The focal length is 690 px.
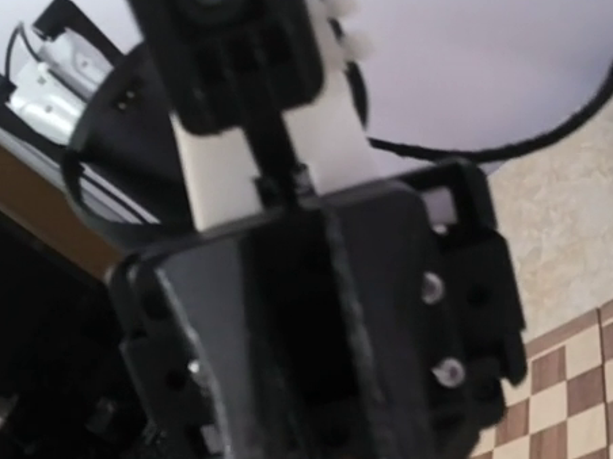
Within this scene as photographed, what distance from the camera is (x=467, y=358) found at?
0.170 metres

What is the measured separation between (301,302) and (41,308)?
2.813m

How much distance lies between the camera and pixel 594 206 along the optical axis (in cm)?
55.9

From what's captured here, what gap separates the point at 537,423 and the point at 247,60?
0.355 m

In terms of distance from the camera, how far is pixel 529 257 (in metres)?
0.593

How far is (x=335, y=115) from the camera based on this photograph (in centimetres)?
16.4

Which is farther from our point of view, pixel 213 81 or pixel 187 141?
pixel 187 141

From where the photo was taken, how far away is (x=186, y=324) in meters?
0.133

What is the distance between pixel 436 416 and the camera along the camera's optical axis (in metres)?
0.152

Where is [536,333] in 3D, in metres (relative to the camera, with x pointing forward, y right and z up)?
(0.520, 0.180, -0.081)

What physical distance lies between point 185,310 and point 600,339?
361 millimetres

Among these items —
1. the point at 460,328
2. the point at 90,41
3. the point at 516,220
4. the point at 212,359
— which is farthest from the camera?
the point at 516,220

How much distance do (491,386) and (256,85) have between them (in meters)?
0.093

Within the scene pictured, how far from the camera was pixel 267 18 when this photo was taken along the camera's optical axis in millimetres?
143

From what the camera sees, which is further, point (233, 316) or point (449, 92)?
point (449, 92)

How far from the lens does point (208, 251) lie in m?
0.150

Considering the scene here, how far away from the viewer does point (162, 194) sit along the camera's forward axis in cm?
23.6

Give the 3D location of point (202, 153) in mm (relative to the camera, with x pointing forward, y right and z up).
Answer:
(174, -26, 19)

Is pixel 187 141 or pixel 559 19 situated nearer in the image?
pixel 187 141

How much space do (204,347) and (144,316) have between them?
43 millimetres

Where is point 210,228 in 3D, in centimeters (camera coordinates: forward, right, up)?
(17.7, -2.5, 0.0)

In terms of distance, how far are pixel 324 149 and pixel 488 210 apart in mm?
45

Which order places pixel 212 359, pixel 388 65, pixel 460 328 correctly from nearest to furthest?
pixel 212 359, pixel 460 328, pixel 388 65
